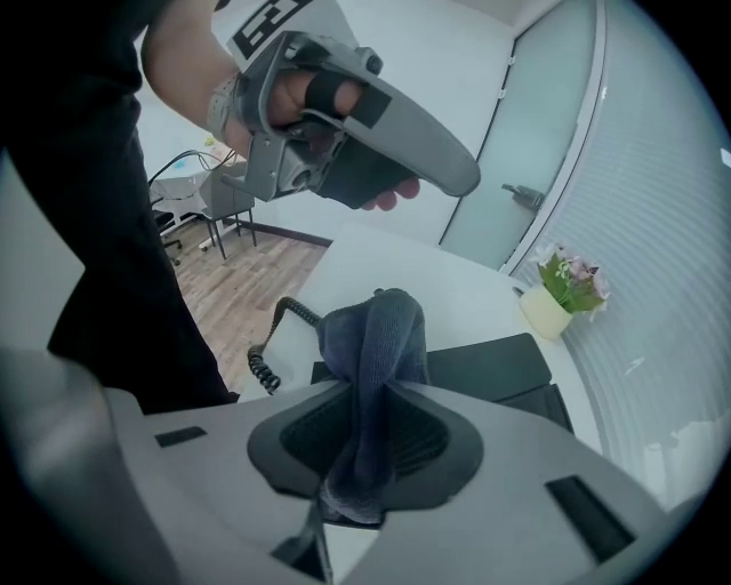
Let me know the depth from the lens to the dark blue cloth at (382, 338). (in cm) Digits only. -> 10.5
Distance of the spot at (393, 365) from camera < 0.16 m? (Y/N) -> Y
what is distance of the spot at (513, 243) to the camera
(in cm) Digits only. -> 57.8
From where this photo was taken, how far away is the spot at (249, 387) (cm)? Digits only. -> 13.1
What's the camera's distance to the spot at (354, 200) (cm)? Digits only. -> 13.6
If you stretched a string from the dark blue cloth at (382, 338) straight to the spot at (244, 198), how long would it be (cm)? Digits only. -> 163.0
